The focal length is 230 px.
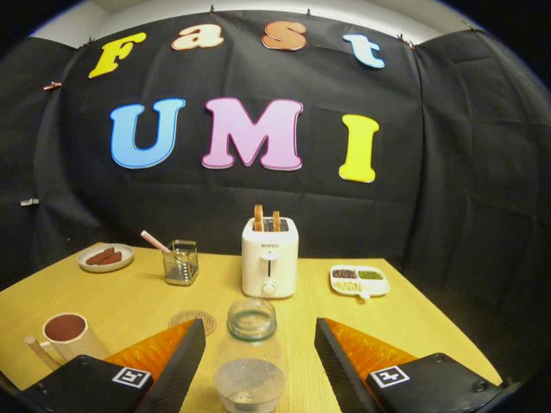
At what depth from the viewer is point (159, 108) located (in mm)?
717

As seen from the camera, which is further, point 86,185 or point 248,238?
point 86,185

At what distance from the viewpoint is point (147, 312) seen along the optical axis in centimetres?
36.1

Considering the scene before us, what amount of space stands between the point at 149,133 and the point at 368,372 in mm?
927

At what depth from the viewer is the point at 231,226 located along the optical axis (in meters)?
0.79

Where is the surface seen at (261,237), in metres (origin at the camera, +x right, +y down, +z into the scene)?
(-0.027, 0.070, 0.445)

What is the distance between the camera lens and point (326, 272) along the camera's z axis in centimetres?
59.2

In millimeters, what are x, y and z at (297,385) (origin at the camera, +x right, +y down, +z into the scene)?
(35, 270, 213)

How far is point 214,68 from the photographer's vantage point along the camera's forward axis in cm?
71.3

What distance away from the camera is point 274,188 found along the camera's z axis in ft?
2.56

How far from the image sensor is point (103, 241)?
790mm

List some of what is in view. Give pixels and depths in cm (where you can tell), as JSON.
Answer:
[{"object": "table", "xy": [125, 303], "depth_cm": 38.0}, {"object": "cup", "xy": [67, 336]}, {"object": "coaster", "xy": [182, 317]}]

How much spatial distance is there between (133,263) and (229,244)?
0.35m

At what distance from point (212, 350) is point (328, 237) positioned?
0.63 m

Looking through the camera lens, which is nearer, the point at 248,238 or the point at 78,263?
the point at 248,238

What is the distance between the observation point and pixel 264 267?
1.466ft

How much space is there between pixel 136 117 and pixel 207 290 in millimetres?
777

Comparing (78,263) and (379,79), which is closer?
(78,263)
